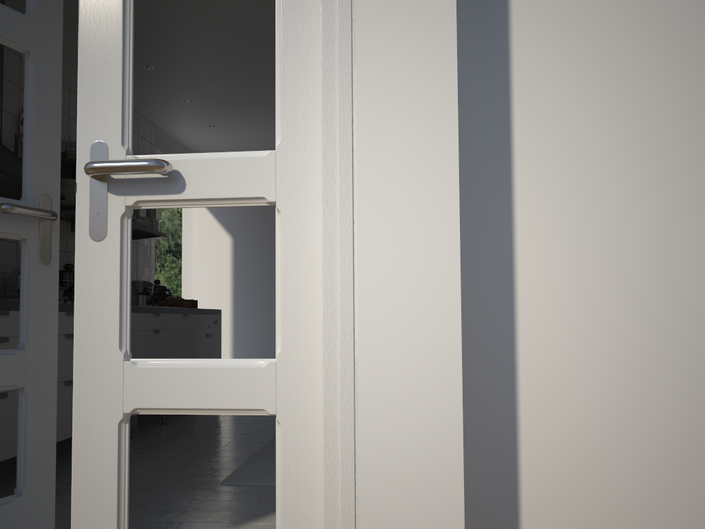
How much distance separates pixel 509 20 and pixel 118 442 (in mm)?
1271

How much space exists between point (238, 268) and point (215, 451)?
3.37 meters

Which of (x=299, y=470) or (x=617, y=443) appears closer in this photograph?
(x=299, y=470)

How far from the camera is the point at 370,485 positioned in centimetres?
117

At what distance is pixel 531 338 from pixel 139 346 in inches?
122

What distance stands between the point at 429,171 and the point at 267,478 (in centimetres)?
207

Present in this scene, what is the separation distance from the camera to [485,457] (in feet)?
4.45

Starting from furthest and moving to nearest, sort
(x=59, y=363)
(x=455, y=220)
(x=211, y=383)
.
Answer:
(x=59, y=363) > (x=211, y=383) > (x=455, y=220)

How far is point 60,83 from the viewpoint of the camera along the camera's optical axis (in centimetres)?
194

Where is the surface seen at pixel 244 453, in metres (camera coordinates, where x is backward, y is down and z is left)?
(-3.41, 0.92, 0.61)

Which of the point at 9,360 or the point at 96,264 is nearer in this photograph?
the point at 96,264

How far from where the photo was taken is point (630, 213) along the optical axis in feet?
4.42

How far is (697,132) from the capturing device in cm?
134

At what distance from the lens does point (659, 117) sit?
1351mm

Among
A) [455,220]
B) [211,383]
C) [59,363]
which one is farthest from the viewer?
[59,363]

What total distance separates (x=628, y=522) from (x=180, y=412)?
988 mm

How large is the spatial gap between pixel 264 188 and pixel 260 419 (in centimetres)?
351

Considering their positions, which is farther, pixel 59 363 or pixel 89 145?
pixel 59 363

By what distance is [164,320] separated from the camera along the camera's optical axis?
429 cm

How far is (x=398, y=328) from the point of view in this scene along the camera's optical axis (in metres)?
1.18

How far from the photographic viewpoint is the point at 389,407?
46.3 inches

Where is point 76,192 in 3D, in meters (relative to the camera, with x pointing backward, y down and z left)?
(-1.32, -0.21, 0.60)

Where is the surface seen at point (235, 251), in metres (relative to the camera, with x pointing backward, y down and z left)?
(-6.61, -0.40, 1.27)
